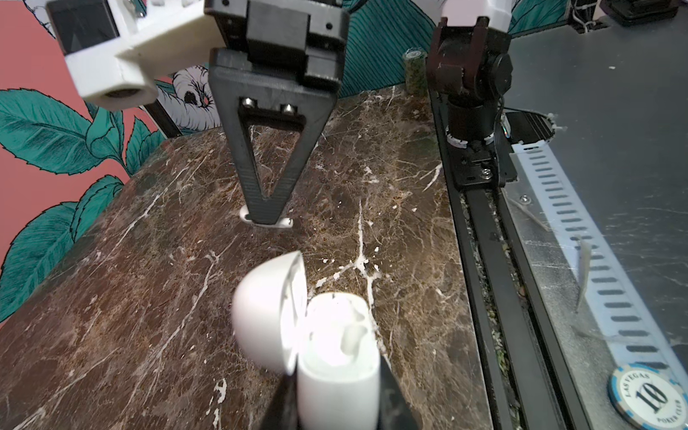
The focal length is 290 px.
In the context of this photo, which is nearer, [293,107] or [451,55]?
[293,107]

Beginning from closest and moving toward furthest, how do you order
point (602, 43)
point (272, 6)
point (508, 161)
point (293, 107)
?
point (272, 6)
point (293, 107)
point (508, 161)
point (602, 43)

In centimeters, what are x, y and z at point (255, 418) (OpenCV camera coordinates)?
(-8.2, 17.7, 27.0)

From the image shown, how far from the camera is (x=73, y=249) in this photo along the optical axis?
0.55 metres

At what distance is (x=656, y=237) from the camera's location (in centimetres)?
27.4

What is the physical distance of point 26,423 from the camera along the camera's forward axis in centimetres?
33.2

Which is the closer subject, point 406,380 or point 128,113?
point 406,380

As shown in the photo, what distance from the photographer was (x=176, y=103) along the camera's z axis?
0.80m

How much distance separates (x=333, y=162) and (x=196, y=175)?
0.32 metres

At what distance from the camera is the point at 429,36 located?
2.024ft

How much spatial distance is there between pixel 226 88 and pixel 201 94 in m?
0.76

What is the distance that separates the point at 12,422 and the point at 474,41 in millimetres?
670

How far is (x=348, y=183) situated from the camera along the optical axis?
448 millimetres

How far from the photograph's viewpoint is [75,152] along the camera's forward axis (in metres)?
0.63

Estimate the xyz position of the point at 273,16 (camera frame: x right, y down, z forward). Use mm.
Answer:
(-31, -81, 123)

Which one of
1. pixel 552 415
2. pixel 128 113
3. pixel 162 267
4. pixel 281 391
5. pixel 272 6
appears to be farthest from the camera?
pixel 128 113

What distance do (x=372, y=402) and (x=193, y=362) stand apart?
33.3cm

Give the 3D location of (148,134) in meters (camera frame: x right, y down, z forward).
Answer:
(-0.562, -0.217, 0.805)

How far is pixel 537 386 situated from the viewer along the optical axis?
23.2 centimetres

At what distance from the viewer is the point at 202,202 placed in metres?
0.53

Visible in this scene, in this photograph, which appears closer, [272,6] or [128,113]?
[272,6]

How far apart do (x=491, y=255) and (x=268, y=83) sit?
10.88 inches

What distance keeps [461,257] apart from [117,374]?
1.388ft
